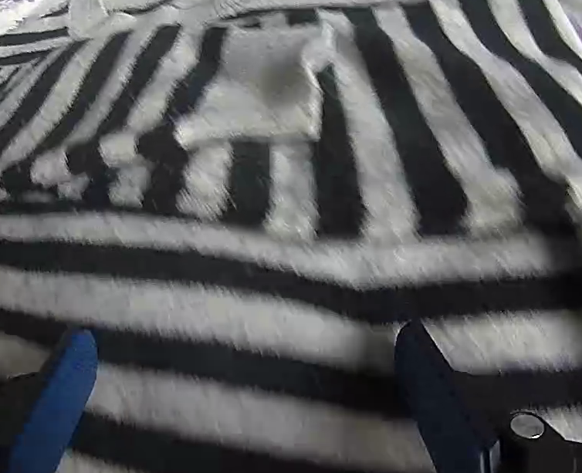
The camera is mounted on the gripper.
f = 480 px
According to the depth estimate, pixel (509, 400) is 4.0 in from the camera.
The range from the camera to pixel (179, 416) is 4.3 in.
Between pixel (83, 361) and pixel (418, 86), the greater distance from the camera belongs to pixel (418, 86).
